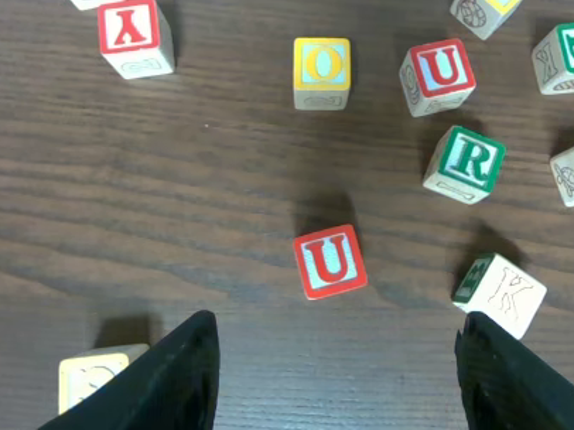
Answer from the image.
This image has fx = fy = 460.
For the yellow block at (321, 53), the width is 2.9 cm.
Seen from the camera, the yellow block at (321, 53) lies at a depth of 23.9 cm.
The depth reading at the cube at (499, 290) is 21.9 cm.
